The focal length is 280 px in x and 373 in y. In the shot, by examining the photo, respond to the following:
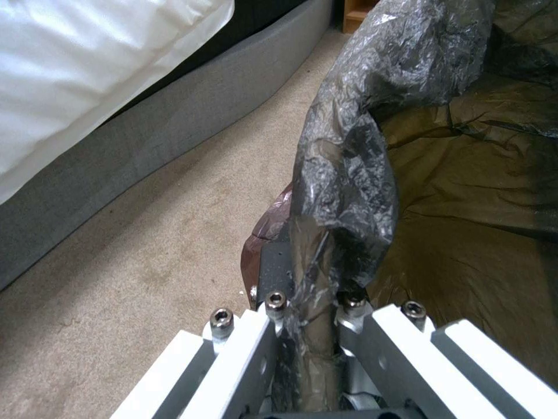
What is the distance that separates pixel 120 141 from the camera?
553mm

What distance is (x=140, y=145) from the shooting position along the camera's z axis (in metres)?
0.590

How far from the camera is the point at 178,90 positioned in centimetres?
62.6

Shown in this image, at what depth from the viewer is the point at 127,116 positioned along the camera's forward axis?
547 mm

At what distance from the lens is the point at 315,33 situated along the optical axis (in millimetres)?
1068

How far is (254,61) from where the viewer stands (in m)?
0.786

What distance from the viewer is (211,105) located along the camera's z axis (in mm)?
720

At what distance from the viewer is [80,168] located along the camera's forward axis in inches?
20.20

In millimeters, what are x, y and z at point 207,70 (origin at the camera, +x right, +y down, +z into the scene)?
(-169, -252, 674)

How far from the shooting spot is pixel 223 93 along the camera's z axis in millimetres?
739
